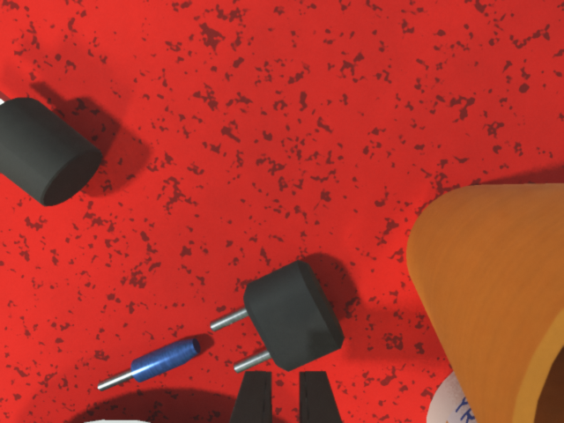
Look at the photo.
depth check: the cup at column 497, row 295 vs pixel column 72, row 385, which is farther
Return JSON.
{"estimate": "pixel column 72, row 385"}
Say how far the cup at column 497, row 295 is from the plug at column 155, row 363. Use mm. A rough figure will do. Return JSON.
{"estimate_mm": 131}
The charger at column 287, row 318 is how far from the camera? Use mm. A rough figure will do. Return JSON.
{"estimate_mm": 144}
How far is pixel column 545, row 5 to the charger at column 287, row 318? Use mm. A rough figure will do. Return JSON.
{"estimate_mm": 141}
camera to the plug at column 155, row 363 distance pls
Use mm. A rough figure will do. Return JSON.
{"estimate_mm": 159}
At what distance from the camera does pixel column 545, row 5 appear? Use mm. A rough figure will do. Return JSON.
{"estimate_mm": 141}
